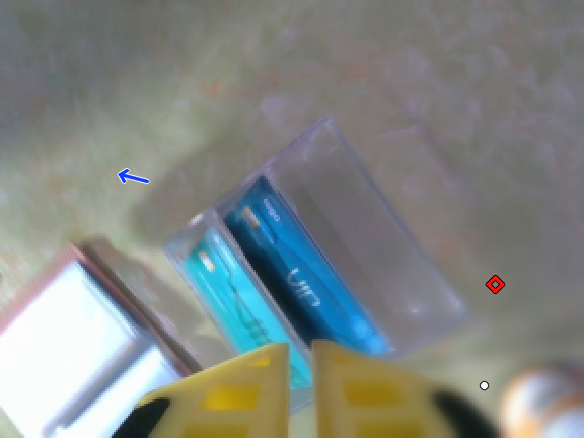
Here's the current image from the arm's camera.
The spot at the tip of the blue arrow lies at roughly 23 cm from the camera.
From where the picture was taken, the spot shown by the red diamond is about 20 cm away.
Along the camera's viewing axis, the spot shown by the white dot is 20 cm out.
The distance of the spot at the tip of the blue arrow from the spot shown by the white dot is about 25 cm.
